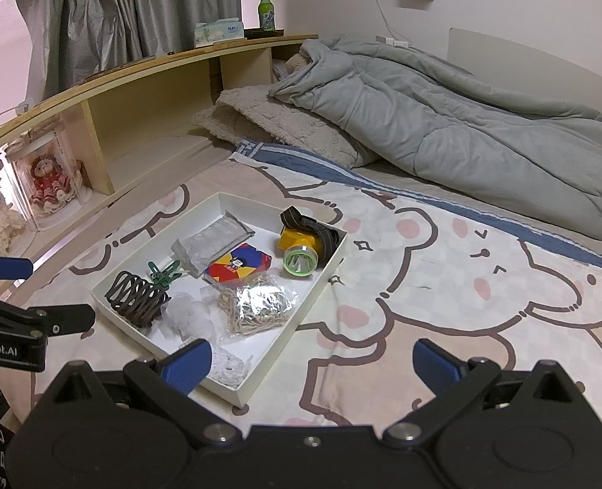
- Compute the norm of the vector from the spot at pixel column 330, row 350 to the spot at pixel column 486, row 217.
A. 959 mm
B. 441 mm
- B
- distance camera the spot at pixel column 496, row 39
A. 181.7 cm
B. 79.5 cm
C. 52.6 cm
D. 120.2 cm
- B
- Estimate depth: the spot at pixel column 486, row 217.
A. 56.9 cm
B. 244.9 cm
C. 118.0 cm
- A
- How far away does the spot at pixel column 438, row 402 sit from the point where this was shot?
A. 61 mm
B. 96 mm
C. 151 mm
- A
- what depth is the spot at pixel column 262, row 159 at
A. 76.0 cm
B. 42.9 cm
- A
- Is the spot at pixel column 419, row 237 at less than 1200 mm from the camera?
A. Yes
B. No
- A
